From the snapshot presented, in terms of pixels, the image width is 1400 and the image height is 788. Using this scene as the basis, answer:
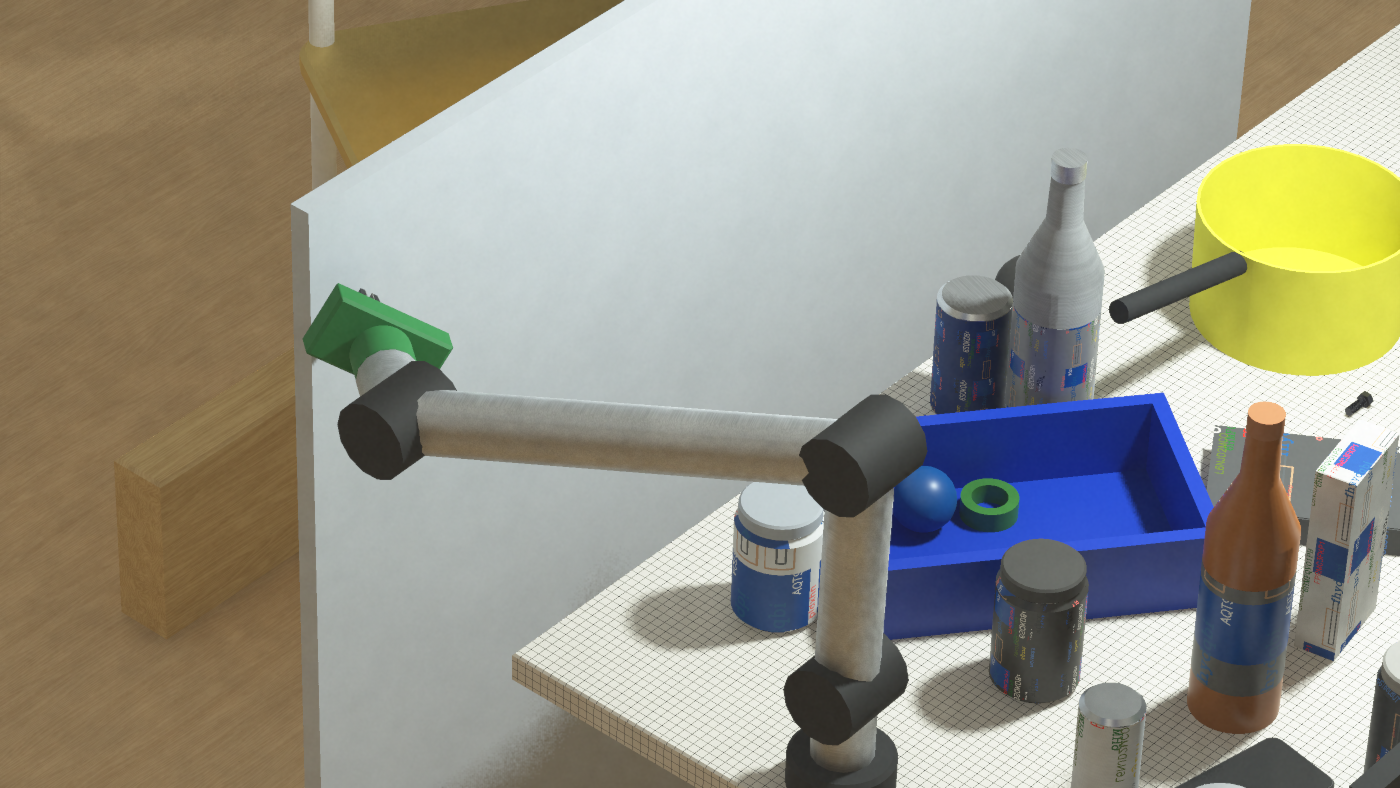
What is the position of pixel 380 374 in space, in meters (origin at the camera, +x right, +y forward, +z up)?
(-0.253, 4.175, 0.015)

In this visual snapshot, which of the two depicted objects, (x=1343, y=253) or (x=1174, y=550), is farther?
(x=1343, y=253)

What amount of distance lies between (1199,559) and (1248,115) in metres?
2.222

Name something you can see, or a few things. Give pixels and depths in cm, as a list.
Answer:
- box [1346, 539]: 429.9 cm

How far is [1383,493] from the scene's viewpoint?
14.233ft

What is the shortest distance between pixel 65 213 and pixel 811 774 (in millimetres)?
2341

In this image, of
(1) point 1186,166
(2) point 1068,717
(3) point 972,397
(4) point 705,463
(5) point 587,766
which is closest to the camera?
(4) point 705,463

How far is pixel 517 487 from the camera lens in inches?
183.69

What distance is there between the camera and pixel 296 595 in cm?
575.3

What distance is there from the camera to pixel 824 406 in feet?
16.507

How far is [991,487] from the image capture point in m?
4.519

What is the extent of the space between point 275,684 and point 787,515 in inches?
55.99

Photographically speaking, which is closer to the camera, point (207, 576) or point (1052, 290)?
point (1052, 290)

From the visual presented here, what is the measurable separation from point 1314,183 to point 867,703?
0.894 m

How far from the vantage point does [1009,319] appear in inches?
179.79

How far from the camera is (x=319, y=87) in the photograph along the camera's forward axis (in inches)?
225.39

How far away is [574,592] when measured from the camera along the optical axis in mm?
4816

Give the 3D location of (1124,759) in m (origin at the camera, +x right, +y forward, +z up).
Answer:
(0.332, 4.127, -0.286)
